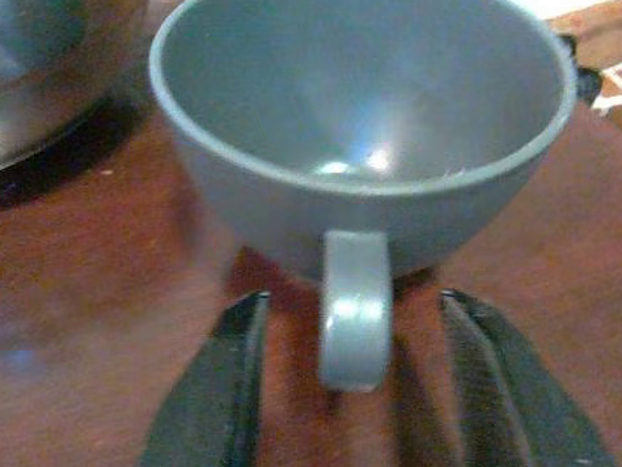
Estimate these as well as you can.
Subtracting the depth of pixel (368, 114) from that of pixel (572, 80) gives -6.4cm.
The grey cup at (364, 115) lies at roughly 18.3cm from the camera.
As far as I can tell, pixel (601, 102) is 90.7cm from the camera.
